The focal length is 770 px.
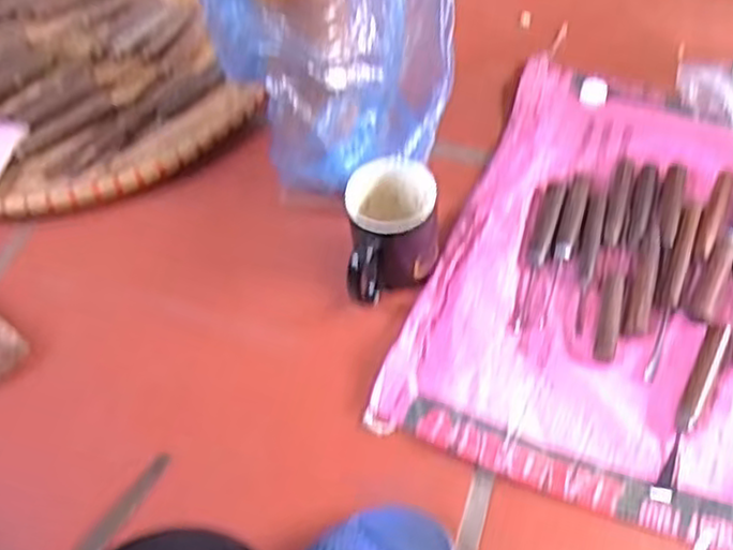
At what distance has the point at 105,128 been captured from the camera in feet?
2.941

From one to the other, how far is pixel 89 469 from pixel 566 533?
1.278 feet

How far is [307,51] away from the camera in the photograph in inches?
26.79

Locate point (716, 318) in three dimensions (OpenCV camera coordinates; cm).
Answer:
(31.4, 4.0, 66.2)

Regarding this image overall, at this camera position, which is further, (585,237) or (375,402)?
(585,237)

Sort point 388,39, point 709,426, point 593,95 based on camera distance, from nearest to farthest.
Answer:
point 709,426, point 388,39, point 593,95

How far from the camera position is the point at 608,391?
0.644m

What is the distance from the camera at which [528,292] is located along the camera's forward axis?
2.334ft

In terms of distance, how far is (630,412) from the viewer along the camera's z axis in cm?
63.0

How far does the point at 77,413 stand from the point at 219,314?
14.4 centimetres

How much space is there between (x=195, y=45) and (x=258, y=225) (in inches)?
11.84

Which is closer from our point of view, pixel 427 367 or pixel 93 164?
pixel 427 367

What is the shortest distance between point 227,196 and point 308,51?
0.205 metres

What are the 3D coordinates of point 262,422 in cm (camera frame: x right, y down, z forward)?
(-8.6, 12.5, 66.9)

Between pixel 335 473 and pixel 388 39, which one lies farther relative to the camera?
pixel 388 39

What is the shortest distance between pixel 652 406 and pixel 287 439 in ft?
1.008

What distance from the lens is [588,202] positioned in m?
0.759

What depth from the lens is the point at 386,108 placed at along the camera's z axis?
31.08 inches

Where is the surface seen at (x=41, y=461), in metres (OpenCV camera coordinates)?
(-0.265, 0.154, 0.676)

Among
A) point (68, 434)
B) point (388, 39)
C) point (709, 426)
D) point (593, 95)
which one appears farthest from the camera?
point (593, 95)

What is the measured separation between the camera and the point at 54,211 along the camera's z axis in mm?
807

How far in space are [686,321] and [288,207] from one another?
40.7 centimetres

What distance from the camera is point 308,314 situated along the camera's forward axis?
2.394 ft
